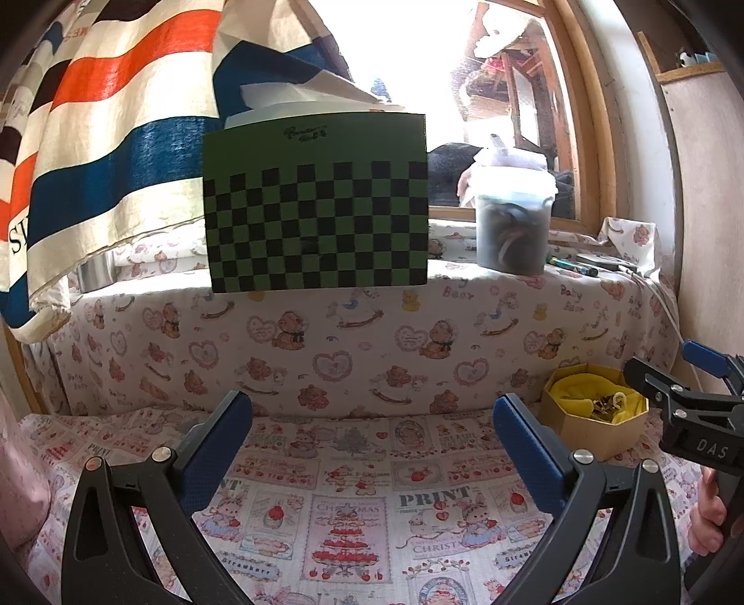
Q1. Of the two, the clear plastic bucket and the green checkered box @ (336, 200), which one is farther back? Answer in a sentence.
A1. The clear plastic bucket is the more distant one.

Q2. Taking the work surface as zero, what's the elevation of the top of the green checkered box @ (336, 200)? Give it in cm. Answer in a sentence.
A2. It reaches 25.7cm.

